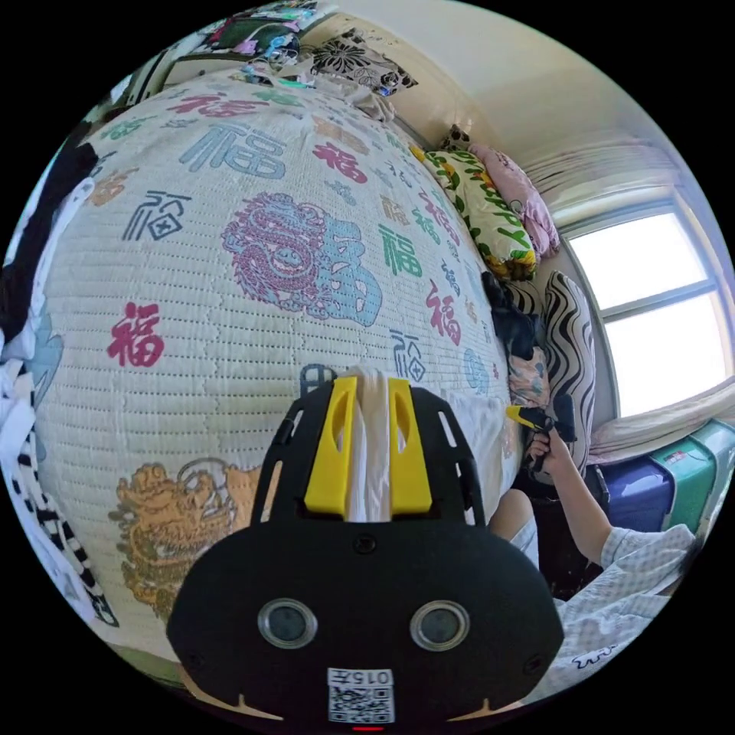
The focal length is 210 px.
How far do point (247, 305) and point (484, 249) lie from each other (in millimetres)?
1336

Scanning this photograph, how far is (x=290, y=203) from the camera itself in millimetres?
241

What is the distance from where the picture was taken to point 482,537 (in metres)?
0.04

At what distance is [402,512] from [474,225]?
58.30 inches

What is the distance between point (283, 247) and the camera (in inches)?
8.80

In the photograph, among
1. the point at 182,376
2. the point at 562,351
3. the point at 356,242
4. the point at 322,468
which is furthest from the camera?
the point at 562,351

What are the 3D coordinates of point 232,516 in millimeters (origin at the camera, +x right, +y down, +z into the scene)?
(-123, 125, 142)

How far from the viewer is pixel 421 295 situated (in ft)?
1.33

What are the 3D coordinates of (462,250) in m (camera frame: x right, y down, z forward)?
(0.370, -0.501, 0.735)

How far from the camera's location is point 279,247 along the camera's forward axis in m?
0.22

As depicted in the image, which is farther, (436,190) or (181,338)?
(436,190)

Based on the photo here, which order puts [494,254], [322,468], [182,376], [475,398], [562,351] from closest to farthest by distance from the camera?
[322,468]
[182,376]
[475,398]
[562,351]
[494,254]

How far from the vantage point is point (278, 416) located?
193 millimetres

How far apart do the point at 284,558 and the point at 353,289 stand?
296mm

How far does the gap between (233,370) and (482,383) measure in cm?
57.3

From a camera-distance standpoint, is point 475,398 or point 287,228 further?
point 475,398

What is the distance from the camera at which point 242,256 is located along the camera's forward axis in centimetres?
18.8

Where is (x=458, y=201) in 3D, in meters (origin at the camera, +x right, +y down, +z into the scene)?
(0.545, -1.085, 1.016)

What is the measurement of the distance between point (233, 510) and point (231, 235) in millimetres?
281

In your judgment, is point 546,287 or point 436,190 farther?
point 546,287

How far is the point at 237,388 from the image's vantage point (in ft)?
0.57

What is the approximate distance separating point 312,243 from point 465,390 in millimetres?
414

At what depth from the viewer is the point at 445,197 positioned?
0.93 m
